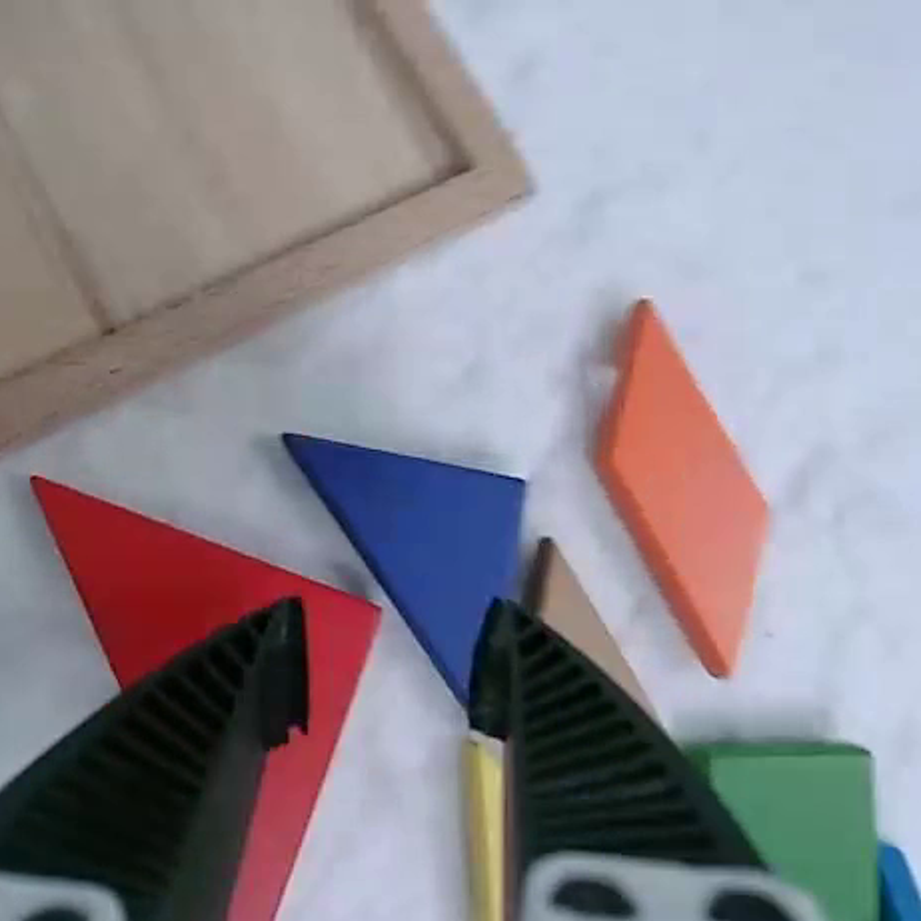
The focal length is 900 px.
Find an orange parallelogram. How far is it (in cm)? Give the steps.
Pixel: (678, 482)
Endpoints: (623, 522), (742, 456)
Apparent size = √((742 − 623)² + (522 − 456)²) = 136 px
True size ≈ 2.8 cm
Depth = focal length × true size / apparent size = 900 × 2.8 / 136 = 18.5 cm
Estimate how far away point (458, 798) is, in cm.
17.6
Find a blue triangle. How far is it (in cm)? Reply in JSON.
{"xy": [424, 524], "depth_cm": 17.0}
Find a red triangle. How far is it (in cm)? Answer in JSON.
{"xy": [196, 602], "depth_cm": 16.1}
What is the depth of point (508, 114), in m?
0.190
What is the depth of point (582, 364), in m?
0.187
